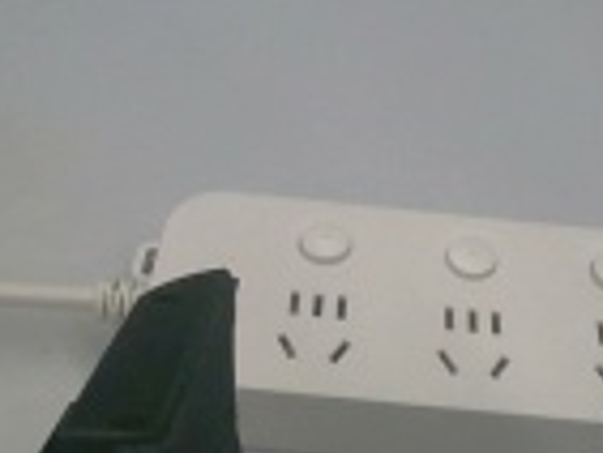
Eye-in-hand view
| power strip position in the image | (532, 344) |
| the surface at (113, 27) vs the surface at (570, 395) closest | The surface at (570, 395). |
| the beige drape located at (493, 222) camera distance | Not in view. |
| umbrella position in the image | Not in frame. |
